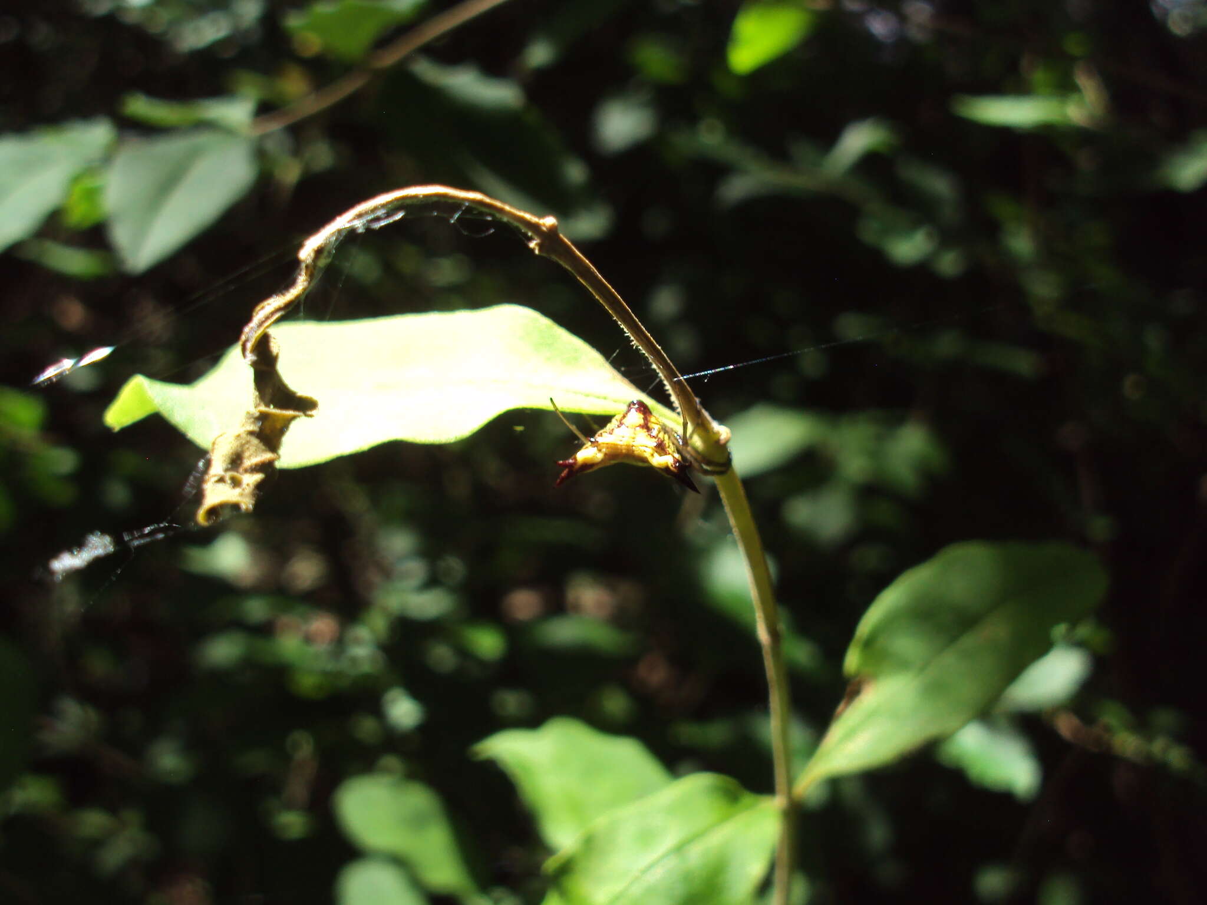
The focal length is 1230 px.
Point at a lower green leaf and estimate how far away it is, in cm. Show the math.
Location: (951, 646)
Opposite edges: (797, 783), (1074, 547)
Apparent size = sqrt((1074 - 797)^2 + (783 - 547)^2) = 364 px
Actual size ≈ 3.3 cm
Distance from the camera = focal length * actual size / apparent size = 1230 * 3.3 / 364 = 11.2 cm
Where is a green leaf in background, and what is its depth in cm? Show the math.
Location: (395, 383)
Opposite edges: (105, 412), (665, 407)
Apparent size = sqrt((665 - 105)^2 + (412 - 407)^2) = 560 px
Actual size ≈ 4.1 cm
Distance from the camera = focal length * actual size / apparent size = 1230 * 4.1 / 560 = 9.0 cm
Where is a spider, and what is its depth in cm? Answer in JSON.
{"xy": [627, 445], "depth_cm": 8.6}
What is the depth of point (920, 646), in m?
0.11
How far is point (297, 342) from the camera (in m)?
0.10
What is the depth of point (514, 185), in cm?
14.5
